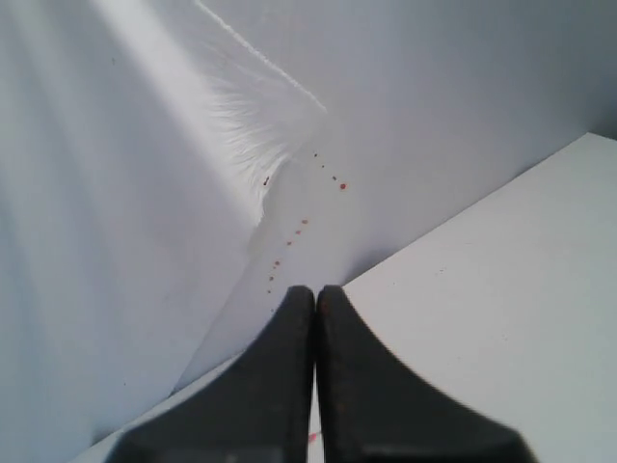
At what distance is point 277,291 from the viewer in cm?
79.8

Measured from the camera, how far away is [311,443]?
0.50 meters

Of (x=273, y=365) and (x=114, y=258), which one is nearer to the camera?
(x=273, y=365)

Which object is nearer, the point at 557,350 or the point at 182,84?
the point at 557,350

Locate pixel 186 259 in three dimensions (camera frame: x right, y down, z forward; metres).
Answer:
(-0.196, 0.077, 0.770)

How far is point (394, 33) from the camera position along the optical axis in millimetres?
653

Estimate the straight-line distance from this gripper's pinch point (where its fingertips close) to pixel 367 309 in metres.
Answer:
0.56

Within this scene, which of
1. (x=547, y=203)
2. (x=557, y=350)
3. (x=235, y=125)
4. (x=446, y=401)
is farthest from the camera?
(x=235, y=125)

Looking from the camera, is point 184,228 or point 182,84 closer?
point 182,84

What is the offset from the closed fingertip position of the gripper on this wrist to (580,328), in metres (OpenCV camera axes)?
(0.228, 0.064, 0.284)

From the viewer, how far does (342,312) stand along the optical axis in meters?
0.10

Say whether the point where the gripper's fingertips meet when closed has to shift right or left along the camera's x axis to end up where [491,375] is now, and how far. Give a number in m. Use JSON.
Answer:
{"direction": "right", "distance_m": 0.160}

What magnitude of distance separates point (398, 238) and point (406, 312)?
189 mm

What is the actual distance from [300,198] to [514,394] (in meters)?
0.43

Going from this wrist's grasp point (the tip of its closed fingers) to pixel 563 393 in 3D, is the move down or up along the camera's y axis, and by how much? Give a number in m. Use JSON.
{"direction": "down", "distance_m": 0.103}

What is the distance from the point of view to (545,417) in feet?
1.17

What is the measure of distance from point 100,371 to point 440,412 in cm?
91.4

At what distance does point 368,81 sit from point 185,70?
10.12 inches

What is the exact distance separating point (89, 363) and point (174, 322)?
0.579 ft

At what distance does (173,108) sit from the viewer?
25.97 inches

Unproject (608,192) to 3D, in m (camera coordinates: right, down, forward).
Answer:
(0.338, -0.022, 0.539)

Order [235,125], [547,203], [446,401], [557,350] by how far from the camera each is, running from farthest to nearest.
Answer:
[235,125] → [547,203] → [557,350] → [446,401]

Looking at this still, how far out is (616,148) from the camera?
1.999ft

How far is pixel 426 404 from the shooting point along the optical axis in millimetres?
65

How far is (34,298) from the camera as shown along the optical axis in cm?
79.9

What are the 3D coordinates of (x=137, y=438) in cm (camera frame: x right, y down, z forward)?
(-1.9, 2.6, 5.4)

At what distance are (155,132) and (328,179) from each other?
263 mm
